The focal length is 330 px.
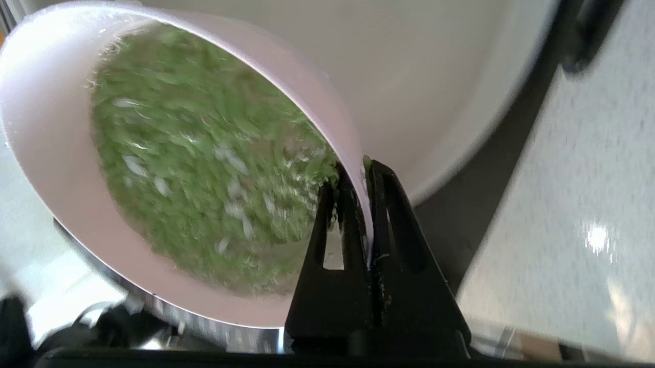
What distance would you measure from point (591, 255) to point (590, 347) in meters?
0.115

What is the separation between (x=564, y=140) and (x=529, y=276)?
14.9cm

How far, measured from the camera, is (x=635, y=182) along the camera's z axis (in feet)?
0.881

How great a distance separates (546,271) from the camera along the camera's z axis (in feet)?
1.095

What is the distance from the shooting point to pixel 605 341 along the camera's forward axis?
0.342 meters

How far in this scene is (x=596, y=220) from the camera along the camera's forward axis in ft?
0.961

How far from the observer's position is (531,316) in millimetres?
360

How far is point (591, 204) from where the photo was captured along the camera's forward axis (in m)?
0.288

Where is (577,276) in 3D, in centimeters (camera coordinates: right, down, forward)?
(24.8, 9.1, 32.5)

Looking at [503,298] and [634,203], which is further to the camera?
[503,298]

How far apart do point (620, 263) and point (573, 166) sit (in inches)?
4.42

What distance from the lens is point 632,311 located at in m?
0.324

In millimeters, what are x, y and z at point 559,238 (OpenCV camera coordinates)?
(220, 51, 313)

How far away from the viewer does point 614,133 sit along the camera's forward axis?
259 millimetres

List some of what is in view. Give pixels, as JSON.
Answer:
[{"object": "chopped green herbs", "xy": [204, 163]}, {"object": "bowl", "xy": [41, 154]}]

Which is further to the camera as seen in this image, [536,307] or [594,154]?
[536,307]
